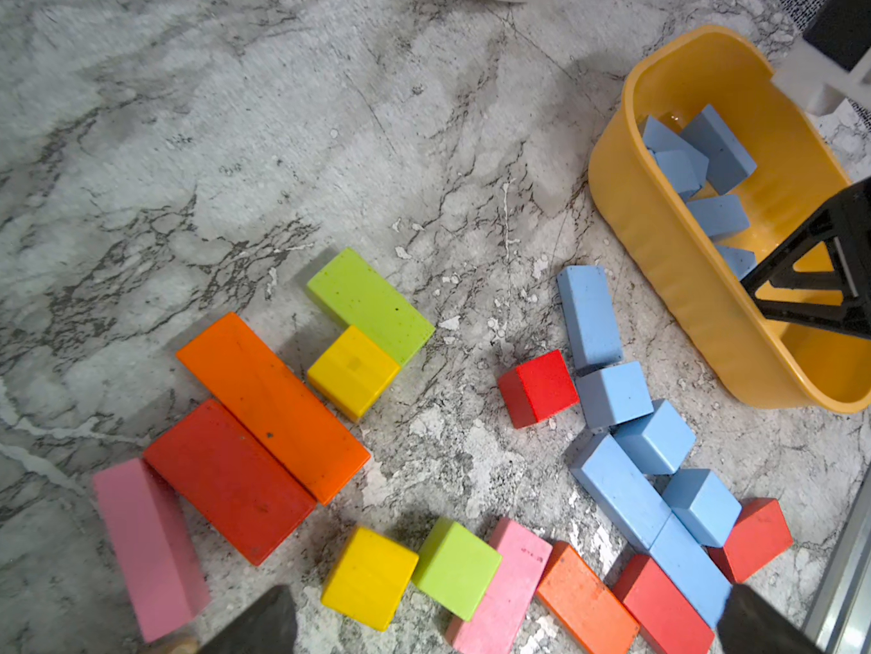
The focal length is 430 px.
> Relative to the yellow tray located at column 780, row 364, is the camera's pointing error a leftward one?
yes
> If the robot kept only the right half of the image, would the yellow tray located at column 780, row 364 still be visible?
yes
